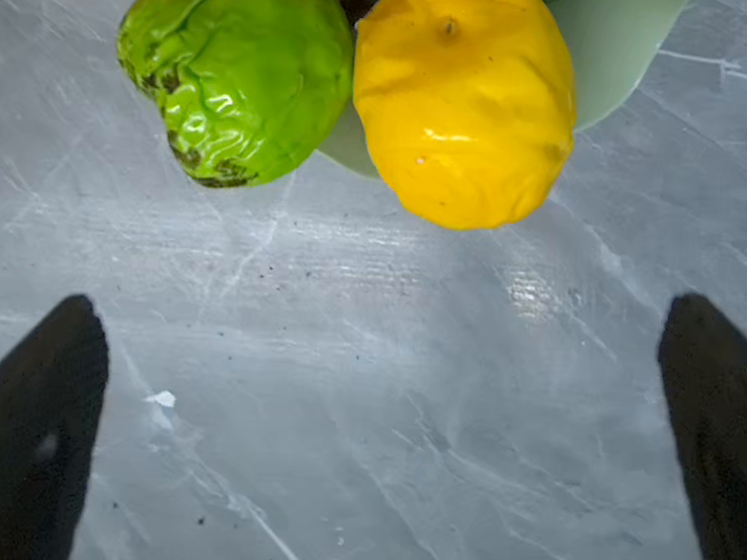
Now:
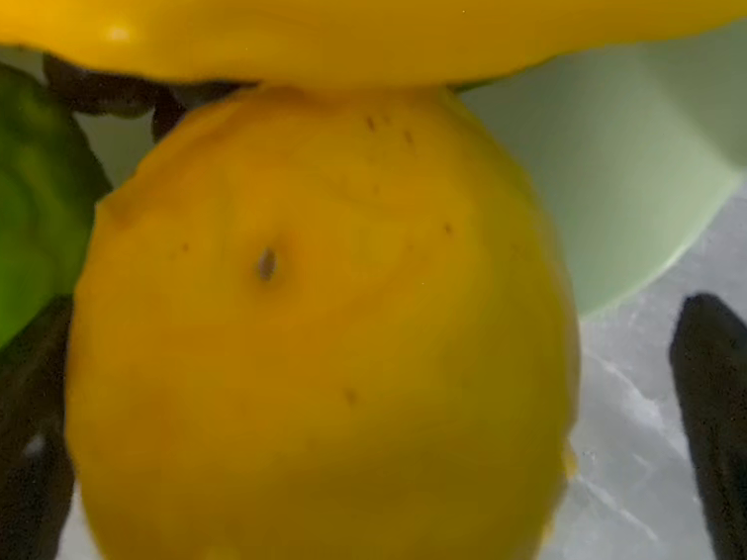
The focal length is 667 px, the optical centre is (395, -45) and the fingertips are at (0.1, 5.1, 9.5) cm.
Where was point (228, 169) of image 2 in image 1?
out of view
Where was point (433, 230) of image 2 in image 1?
[520, 9]
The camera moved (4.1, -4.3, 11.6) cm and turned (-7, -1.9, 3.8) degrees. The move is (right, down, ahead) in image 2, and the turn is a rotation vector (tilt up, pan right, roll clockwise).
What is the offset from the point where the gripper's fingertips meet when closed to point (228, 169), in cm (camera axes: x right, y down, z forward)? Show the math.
Same point in image 1: out of view, so can't triangulate
Depth ≈ 8.1 cm
Right of the camera ≈ -2.0 cm
Down from the camera ≈ 2.4 cm
From the fingertips = (right, down, depth) - fingertips = (-2.0, 2.4, 8.1) - (0.1, 5.1, 9.5) = (-2.1, -2.7, -1.4) cm
Between the fingers? no
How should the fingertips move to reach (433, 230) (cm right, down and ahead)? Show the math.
Same point in image 1: (520, 9)
Lens distortion: small
With the camera's turn undone = (520, 9) rotated by (7, 1.9, -3.8) degrees = (543, -82)
Shift in y = -82 - 230 = -312 px
Pixels from centre = -82 - (-45) = -37 px
Depth = (focal length · move down - pixels from centre · move ahead) / shift = (667 · (-4.3) - (-37) · 11.6) / (-312) = (-2868.1 - (-429.2)) / (-312) = -2438.9 / (-312) = 7.8 cm
Right of the camera ≈ 0.5 cm
Down from the camera ≈ 3.0 cm
From the fingertips = (right, down, depth) - fingertips = (0.5, 3.0, 7.8) - (0.1, 5.1, 9.5) = (0.4, -2.1, -1.7) cm
Between the fingers? no
